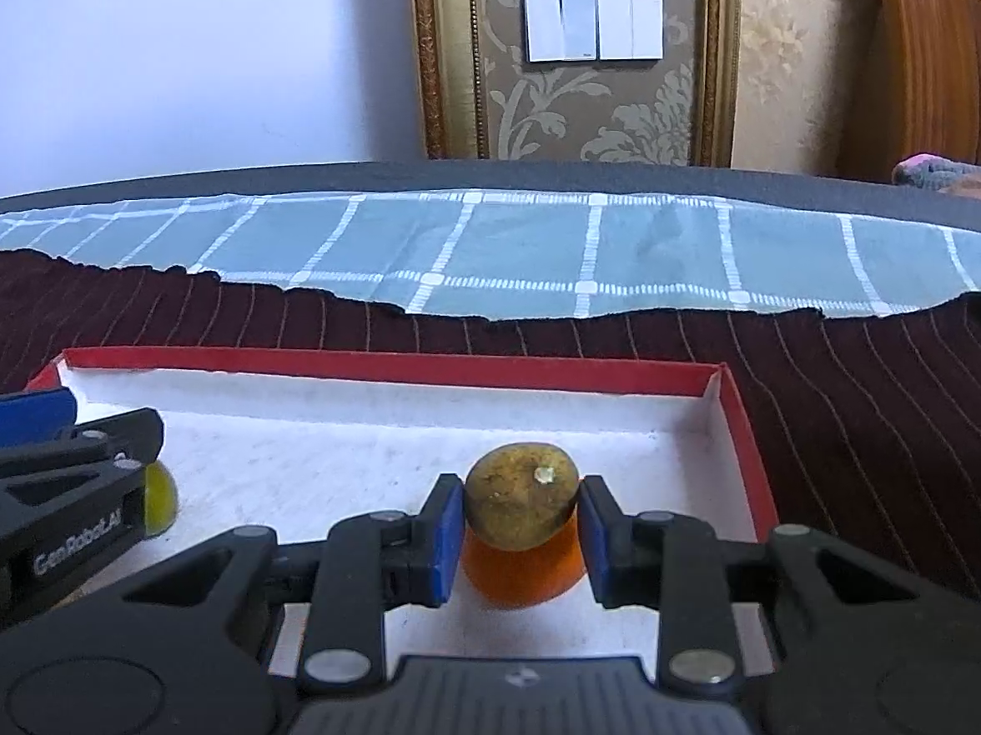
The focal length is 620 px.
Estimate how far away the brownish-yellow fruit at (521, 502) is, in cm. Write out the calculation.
Real size: about 2.5 cm
Edge pixels: (521, 442), (521, 550)
Size in the image = 550 - 442 = 108 px
Distance = focal length * real size / size in the image = 620 * 2.5 / 108 = 14.4 cm
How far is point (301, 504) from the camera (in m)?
0.22
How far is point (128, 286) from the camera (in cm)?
37.6
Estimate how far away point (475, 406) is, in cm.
24.8
